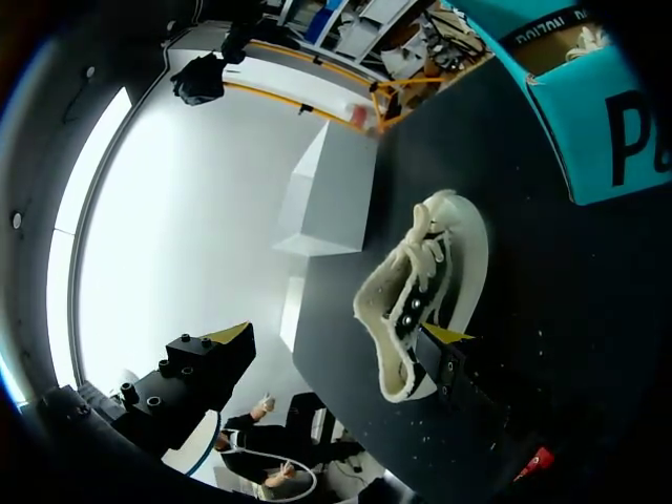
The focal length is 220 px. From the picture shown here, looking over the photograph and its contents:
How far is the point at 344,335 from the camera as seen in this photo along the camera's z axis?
0.45m

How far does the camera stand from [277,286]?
1.58m

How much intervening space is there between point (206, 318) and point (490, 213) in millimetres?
1696

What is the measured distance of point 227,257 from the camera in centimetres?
145.5

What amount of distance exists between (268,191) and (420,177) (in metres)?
1.45

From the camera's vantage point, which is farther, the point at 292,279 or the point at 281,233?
the point at 292,279

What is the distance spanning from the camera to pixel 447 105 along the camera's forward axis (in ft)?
0.99

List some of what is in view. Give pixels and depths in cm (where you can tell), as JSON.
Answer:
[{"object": "sneaker", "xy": [425, 282], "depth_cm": 20.0}, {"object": "shoebox", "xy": [620, 138]}, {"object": "table", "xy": [547, 315]}]

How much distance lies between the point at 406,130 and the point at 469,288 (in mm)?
364

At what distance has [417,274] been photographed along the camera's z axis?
19.9cm

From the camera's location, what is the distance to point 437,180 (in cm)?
31.1

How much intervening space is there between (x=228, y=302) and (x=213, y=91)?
142.5cm

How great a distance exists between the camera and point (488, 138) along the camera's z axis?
0.729 feet

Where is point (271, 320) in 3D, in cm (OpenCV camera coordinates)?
(-49.0, 52.8, 154.0)

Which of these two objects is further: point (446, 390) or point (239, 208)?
point (239, 208)

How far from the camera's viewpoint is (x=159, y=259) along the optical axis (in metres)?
1.23

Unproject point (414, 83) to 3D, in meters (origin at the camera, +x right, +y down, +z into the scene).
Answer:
(0.718, -1.555, 1.558)

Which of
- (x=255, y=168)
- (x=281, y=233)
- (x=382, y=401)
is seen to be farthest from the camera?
(x=255, y=168)
